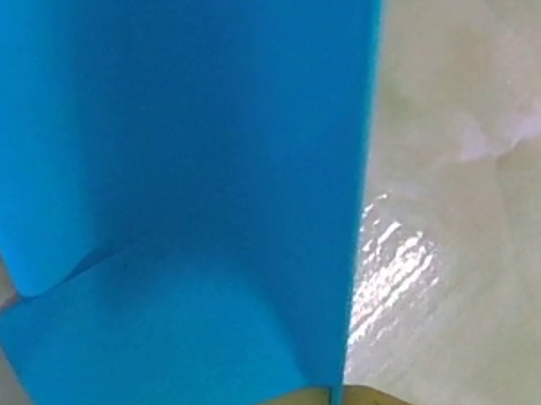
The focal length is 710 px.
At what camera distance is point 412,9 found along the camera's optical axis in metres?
0.114

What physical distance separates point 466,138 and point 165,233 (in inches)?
2.14

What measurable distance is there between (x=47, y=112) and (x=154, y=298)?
0.094 ft

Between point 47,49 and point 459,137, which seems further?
point 459,137

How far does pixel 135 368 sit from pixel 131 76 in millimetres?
39

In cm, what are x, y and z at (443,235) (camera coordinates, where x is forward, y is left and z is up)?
(11.8, -2.9, -0.6)

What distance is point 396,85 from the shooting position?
0.370ft

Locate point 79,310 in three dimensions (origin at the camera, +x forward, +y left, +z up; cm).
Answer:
(9.4, 2.5, -1.4)

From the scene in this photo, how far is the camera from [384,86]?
112 mm

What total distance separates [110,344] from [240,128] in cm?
3.4

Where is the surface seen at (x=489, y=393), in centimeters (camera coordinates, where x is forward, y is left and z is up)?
(12.3, -3.9, -3.3)

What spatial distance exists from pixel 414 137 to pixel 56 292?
60 millimetres

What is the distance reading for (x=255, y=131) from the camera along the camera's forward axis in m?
0.099

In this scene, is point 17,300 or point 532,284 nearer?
point 17,300

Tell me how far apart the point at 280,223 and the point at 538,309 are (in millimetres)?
56

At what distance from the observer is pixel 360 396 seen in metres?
0.087

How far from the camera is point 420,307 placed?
11.6 centimetres

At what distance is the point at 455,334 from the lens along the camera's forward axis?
119mm

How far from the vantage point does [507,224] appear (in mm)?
123

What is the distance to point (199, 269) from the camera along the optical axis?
0.332 feet
